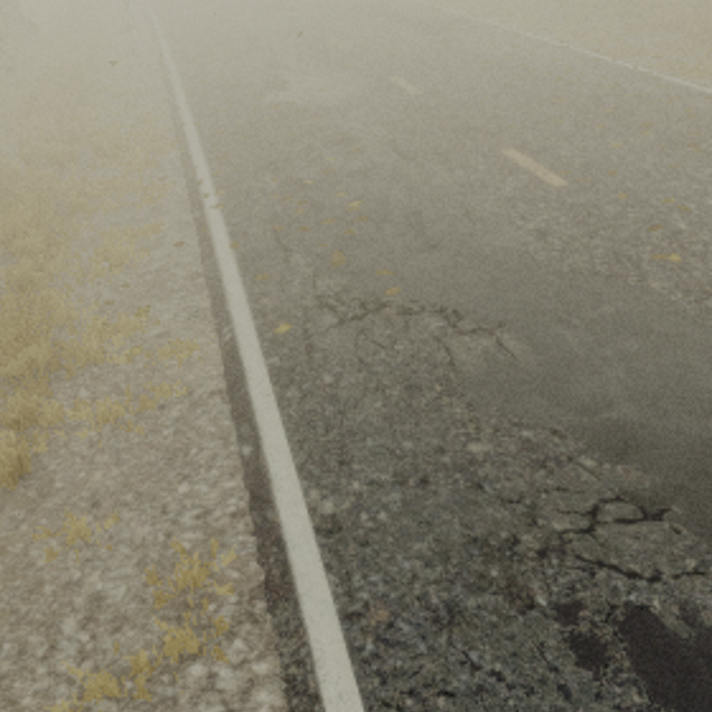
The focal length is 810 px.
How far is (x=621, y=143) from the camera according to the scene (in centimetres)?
1005

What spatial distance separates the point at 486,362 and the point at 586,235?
94.2 inches

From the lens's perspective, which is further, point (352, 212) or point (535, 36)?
point (535, 36)

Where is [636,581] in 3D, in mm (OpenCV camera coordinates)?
(1346, 1101, 4124)

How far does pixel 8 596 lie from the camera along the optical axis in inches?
178

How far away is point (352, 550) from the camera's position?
4484 mm

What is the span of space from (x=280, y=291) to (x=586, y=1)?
15.0 meters

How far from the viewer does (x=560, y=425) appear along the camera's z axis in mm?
5256

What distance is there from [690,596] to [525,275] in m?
3.60

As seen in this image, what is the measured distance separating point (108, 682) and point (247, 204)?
21.8 feet

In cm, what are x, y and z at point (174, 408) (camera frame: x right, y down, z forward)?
(-142, 40, 614)

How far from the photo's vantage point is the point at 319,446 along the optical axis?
17.5ft

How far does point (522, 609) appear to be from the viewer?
4028 mm

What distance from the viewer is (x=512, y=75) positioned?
45.2 feet

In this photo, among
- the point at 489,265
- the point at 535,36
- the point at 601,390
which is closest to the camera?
the point at 601,390

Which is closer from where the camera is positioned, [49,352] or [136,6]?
[49,352]

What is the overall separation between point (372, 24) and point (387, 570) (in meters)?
17.9

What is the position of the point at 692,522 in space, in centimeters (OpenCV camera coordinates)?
(172, 87, 444)

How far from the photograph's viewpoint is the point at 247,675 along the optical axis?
3947mm

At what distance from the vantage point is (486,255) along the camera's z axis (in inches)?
297

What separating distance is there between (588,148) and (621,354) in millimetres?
4814

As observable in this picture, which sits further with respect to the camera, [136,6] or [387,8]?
[136,6]

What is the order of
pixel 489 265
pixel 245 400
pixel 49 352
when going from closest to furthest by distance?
pixel 245 400
pixel 49 352
pixel 489 265
